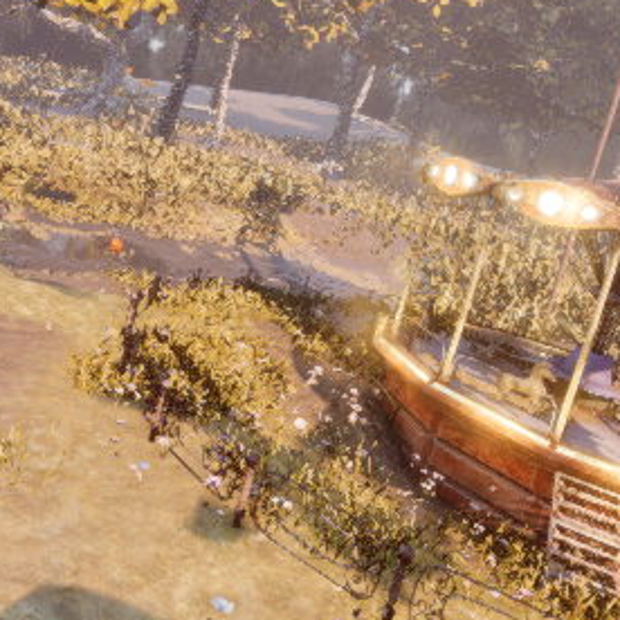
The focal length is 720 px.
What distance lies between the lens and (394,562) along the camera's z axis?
34.5 ft

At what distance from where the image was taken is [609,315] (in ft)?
49.7

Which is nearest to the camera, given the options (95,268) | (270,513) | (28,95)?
(270,513)

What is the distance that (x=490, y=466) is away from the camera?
43.1 feet

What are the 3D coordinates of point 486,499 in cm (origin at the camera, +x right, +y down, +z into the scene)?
(267, 289, 1323)

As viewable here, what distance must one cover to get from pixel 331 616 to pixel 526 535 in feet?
16.8

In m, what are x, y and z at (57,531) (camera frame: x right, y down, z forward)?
(-2.91, 2.47, 8.40)

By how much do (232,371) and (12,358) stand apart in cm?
440

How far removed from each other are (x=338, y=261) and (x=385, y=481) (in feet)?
60.7

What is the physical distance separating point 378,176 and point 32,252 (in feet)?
149

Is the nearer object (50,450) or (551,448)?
(50,450)

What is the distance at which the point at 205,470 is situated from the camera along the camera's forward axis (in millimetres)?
10737

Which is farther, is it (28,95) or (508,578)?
(28,95)

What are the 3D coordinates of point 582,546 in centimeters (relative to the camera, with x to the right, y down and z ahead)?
(353, 304, 1151)

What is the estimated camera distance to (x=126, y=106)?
238ft

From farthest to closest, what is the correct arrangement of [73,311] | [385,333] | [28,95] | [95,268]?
[28,95] → [95,268] → [385,333] → [73,311]

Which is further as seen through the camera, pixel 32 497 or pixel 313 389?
pixel 313 389

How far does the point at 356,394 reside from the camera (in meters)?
14.9

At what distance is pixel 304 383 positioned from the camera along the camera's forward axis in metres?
15.3

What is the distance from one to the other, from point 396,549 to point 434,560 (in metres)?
0.72

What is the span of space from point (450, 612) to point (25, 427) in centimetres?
583

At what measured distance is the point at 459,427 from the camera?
1344 cm

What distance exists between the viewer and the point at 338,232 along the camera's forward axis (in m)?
34.0
